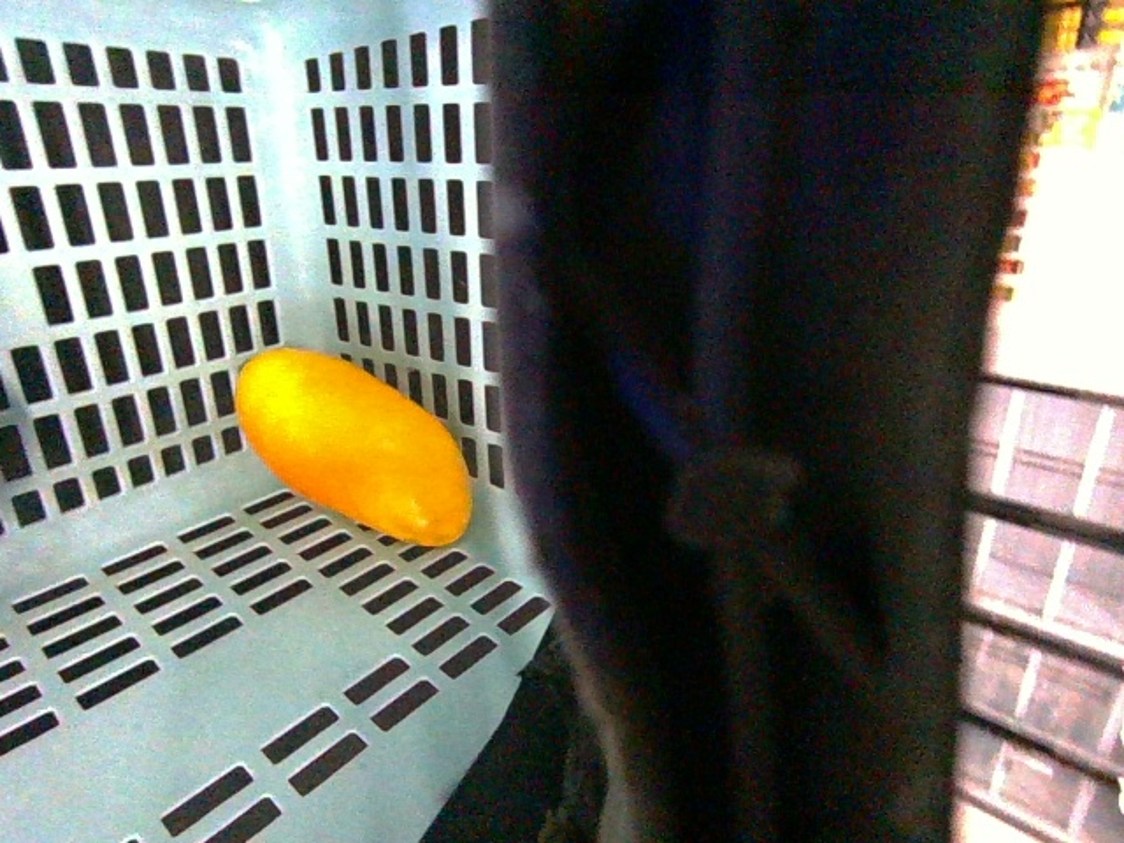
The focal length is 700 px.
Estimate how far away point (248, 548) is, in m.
0.293
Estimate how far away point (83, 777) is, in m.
0.205
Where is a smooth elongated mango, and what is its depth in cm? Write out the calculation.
Location: (345, 439)
Edge pixels: (237, 384), (470, 501)
Apparent span = sqrt((470 - 237)^2 + (501 - 384)^2) = 261 px
True span ≈ 11.5 cm
Depth = focal length * true span / apparent span = 700 * 11.5 / 261 = 30.8 cm
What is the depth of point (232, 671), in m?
0.238
